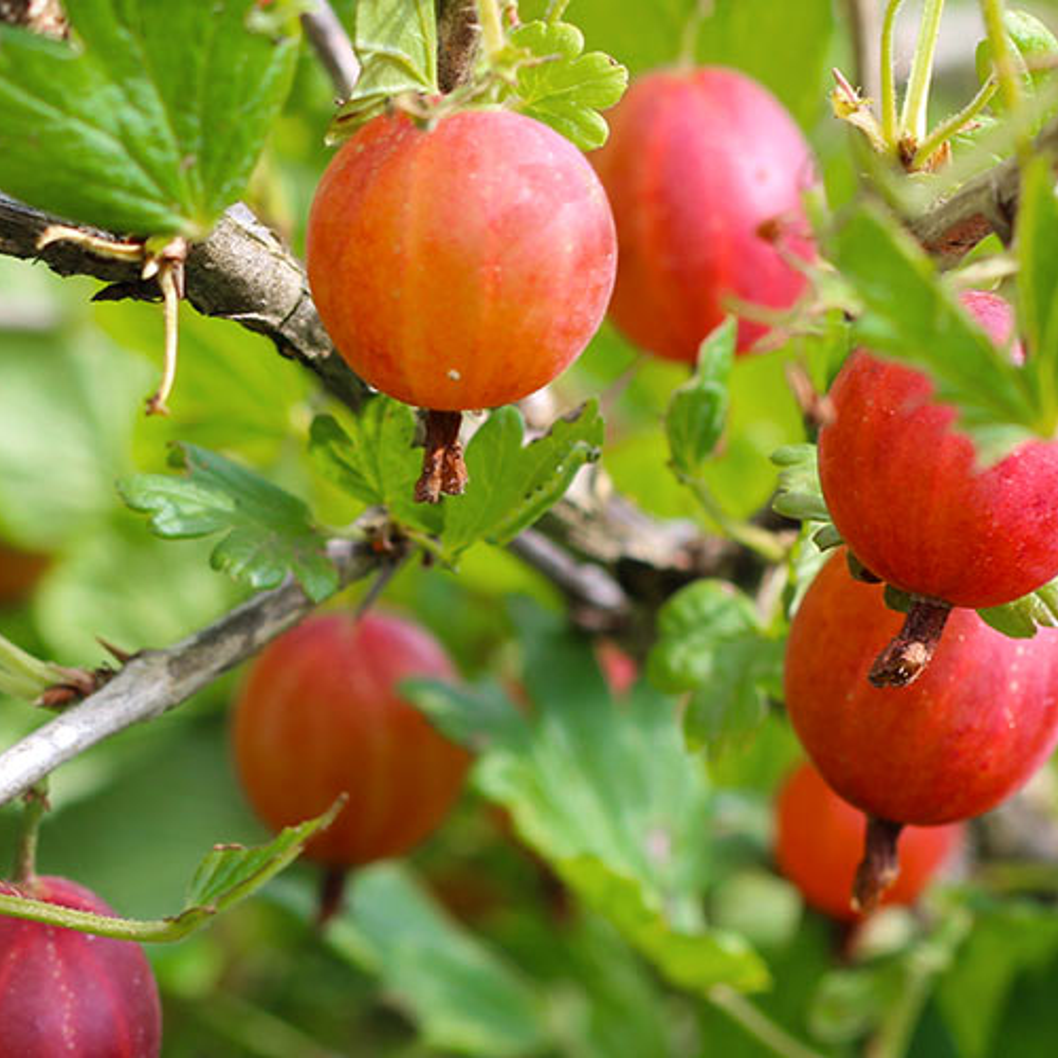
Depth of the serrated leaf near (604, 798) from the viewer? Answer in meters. around 0.198 m
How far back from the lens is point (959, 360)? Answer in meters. around 0.125 m
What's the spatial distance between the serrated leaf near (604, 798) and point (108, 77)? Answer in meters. around 0.080 m
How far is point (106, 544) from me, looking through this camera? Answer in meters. around 0.260 m
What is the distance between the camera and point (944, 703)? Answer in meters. around 0.147 m
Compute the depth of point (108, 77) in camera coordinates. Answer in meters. around 0.134 m
